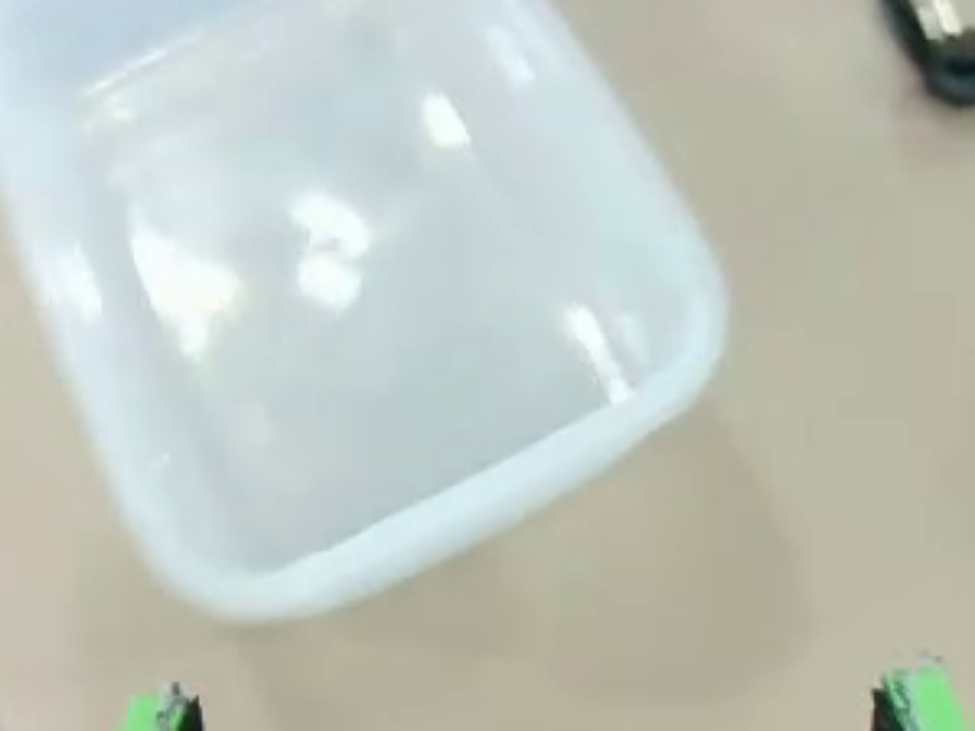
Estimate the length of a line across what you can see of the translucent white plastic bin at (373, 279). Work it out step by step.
Physical size: about 22.0 cm
Edge pixels: (50, 329), (589, 59)
Size in pixels = sqrt((589 - 50)^2 + (329 - 59)^2) = 603 px
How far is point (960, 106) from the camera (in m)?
0.56
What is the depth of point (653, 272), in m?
0.42
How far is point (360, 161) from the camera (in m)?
0.54
